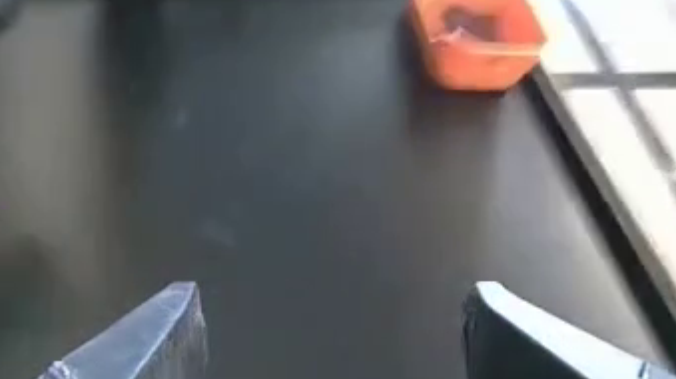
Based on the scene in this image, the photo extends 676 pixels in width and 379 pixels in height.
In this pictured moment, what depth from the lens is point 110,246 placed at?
1.494 feet

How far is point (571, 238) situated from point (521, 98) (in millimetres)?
162

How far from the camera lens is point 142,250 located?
0.459 meters

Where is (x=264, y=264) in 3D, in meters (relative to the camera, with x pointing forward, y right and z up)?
(0.477, -0.055, -0.055)

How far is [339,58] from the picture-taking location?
0.632 meters

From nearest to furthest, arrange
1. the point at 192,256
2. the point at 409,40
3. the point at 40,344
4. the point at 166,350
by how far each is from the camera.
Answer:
the point at 166,350
the point at 40,344
the point at 192,256
the point at 409,40

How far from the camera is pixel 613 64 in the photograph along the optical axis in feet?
7.243

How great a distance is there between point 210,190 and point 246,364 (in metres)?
0.145

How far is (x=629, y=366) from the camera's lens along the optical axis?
78mm

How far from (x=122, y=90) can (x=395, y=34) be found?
0.932ft

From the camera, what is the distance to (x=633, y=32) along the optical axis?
2.346 m

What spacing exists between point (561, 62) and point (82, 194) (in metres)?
1.946

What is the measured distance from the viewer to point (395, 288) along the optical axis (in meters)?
0.492

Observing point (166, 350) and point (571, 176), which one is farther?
point (571, 176)

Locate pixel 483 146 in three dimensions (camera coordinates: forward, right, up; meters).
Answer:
(0.604, 0.131, 0.039)

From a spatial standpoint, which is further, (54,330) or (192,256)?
(192,256)

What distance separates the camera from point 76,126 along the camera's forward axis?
512mm

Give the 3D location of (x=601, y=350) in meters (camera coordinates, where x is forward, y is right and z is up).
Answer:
(0.083, 0.033, -0.020)

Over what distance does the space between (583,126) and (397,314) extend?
11.13 inches

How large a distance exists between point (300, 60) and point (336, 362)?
0.298 metres

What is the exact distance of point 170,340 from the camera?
8.0cm

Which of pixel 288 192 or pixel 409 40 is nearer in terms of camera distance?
pixel 288 192

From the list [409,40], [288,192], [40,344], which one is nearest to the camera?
[40,344]
